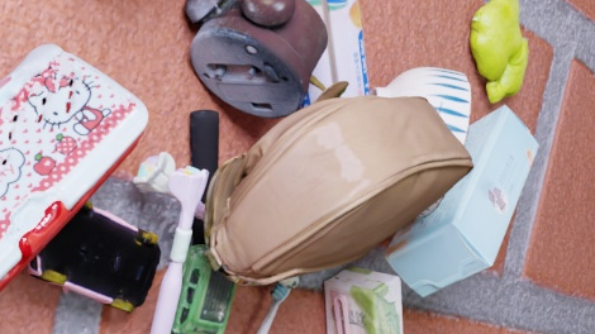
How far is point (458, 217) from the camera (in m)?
0.929
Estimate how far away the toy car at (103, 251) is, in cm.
70.8
